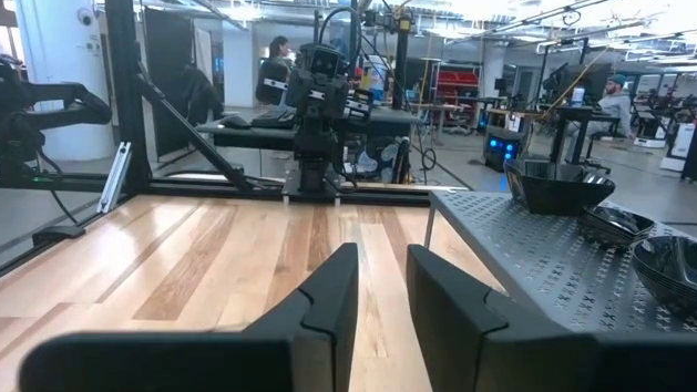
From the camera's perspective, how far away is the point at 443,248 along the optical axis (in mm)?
594

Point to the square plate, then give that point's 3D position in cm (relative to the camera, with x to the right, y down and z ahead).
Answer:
(564, 185), at (21.1, -1.0, 35.1)

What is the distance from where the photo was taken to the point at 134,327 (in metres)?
0.360

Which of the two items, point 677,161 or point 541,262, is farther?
point 677,161

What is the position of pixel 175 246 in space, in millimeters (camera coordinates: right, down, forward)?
(-258, 75, 535)

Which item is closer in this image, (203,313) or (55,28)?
(203,313)

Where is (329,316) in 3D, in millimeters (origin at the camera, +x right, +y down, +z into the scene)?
(-3, 21, 64)

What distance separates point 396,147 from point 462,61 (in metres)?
3.369

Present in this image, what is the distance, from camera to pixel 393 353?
350mm

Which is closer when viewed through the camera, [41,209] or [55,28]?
[41,209]

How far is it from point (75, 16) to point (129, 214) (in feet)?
10.978

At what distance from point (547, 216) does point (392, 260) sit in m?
0.236

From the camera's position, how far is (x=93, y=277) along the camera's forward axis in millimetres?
442

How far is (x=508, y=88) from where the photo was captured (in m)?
4.574

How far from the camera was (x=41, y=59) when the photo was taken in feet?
9.538

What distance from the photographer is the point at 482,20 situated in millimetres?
4349

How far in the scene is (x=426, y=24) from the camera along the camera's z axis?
14.428ft

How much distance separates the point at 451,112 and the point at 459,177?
87.6 centimetres
